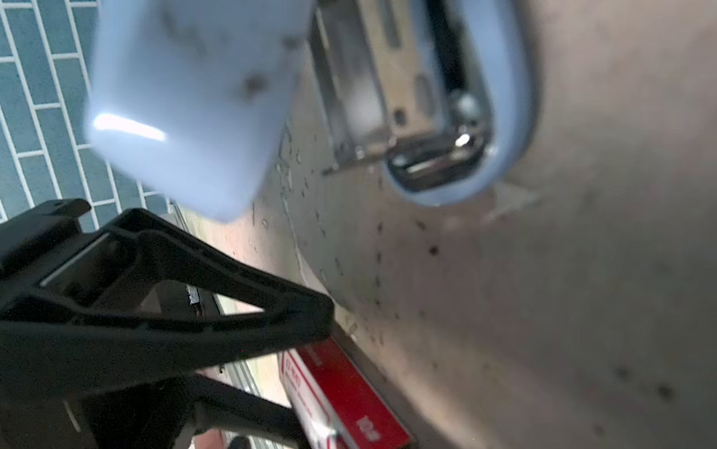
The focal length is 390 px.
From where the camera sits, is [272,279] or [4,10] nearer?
[272,279]

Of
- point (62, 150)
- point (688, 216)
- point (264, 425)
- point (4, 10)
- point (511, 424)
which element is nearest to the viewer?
point (688, 216)

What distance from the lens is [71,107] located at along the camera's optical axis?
0.547 metres

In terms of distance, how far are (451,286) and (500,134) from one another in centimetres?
2.8

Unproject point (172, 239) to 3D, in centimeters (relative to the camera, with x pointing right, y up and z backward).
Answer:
(-5.4, -0.4, -10.6)

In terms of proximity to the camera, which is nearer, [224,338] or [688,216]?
[688,216]

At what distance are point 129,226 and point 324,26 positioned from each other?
91mm

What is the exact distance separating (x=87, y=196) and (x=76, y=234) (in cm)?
61.8

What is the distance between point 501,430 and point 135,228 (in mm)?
106

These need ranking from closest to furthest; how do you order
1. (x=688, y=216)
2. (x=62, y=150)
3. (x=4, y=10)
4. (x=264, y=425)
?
(x=688, y=216) → (x=264, y=425) → (x=4, y=10) → (x=62, y=150)

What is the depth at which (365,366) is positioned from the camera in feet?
0.337

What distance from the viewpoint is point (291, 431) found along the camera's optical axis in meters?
0.121

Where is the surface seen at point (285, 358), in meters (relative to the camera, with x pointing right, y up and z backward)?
(-0.022, -0.037, -0.113)

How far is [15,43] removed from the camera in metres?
0.488

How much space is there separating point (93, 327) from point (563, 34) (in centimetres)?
9.1

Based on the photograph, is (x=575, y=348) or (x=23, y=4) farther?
(x=23, y=4)

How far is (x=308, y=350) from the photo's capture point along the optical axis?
0.343 feet

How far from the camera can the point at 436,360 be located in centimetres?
7.7

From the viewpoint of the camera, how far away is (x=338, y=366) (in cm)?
10.2

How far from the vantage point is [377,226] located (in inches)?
3.34

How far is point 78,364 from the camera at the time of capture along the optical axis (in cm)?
7.1

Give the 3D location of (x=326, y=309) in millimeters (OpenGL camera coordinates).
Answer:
(-8, -20, -96)

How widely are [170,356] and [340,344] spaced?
0.169ft
